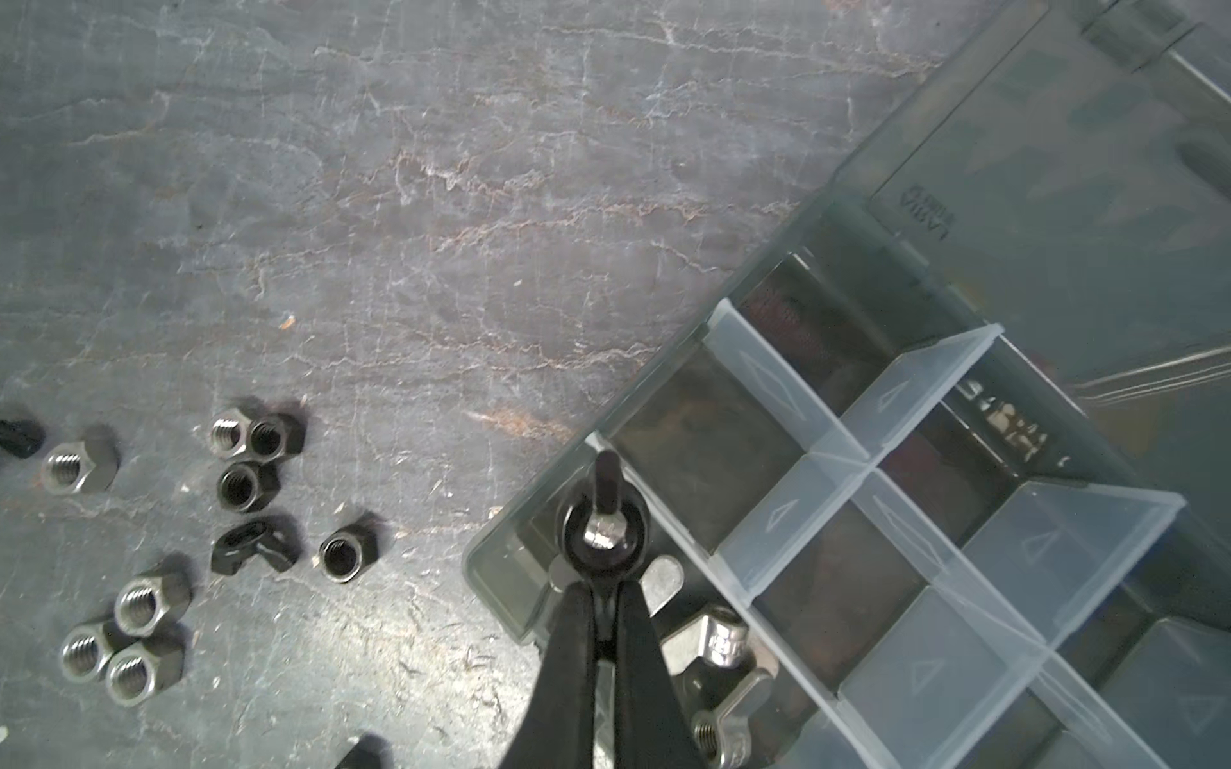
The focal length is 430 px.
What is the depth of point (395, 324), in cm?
22.0
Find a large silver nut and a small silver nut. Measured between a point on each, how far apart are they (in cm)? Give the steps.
Large silver nut: pixel (151, 602), depth ~ 20.5 cm
Small silver nut: pixel (143, 668), depth ~ 19.9 cm
Difference across the image ~ 2.6 cm
Depth difference = 20.5 - 19.9 = 0.6 cm
Total distance = sqrt(difference across the image**2 + depth difference**2) = sqrt(2.6**2 + 0.6**2) = 2.7 cm
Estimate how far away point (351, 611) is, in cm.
20.3
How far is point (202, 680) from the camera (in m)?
0.20
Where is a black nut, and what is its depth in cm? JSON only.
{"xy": [245, 482], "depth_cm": 21.0}
